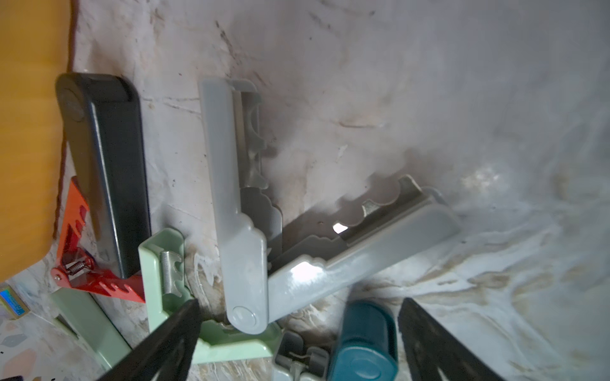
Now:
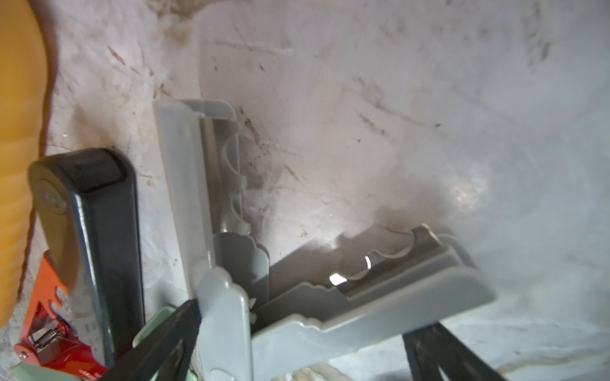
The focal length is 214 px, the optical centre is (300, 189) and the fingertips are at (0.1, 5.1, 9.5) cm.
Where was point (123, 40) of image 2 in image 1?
out of view
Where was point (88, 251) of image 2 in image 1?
[102, 161]
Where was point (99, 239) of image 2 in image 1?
[111, 151]
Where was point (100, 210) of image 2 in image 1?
[111, 121]
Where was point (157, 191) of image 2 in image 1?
[157, 114]
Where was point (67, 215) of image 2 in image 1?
[84, 122]
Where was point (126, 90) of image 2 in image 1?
[130, 20]
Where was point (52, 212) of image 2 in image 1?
[73, 120]
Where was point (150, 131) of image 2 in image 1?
[149, 56]
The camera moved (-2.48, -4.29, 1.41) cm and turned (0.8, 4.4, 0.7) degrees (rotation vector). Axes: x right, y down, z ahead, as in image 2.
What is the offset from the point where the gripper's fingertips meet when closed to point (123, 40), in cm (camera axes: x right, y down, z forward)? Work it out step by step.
Same point in image 1: out of view, so can't triangulate
Depth ≈ 9.0 cm
Right of the camera ≈ -7.5 cm
Down from the camera ≈ -5.9 cm
Offset = (right, down, depth) - fingertips = (-7.5, -5.9, 9.0) - (0.1, 5.1, 9.5) = (-7.6, -11.0, -0.5) cm
Would the fingertips close on that exact spot? no
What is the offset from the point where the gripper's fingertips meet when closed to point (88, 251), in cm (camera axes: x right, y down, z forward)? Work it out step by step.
Same point in image 1: (102, 161)
Lens distortion: small
With the camera's turn undone = (102, 161) rotated by (-0.8, -4.4, -0.7) degrees = (69, 165)
Parallax in y = 165 - 251 = -86 px
Pixels from centre = 165 - 189 = -24 px
Depth = (focal length * move down - pixels from centre * move ahead) / parallax = (214 * (-4.29) - (-24) * 1.41) / (-86) = (-918.06 - (-33.84)) / (-86) = -884.22 / (-86) = 10.3 cm
Right of the camera ≈ -10.3 cm
Down from the camera ≈ 2.8 cm
Offset = (right, down, depth) - fingertips = (-10.3, 2.8, 10.3) - (0.1, 5.1, 9.5) = (-10.4, -2.3, 0.8) cm
Would the fingertips close on that exact spot? no
